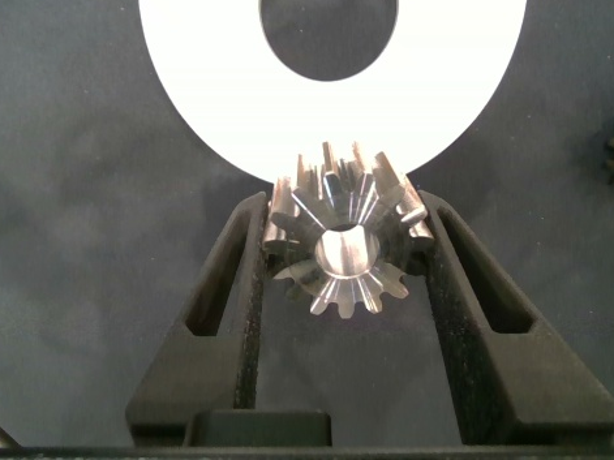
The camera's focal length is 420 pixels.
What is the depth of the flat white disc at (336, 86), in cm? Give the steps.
Actual size ≈ 12.7 cm
Endpoints: (163, 86), (496, 86)
Apparent size = 496 − 163 = 333 px
Depth = focal length × actual size / apparent size = 420 × 12.7 / 333 = 16.0 cm
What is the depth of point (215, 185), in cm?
18.5
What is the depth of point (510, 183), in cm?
17.6
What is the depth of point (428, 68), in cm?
15.6
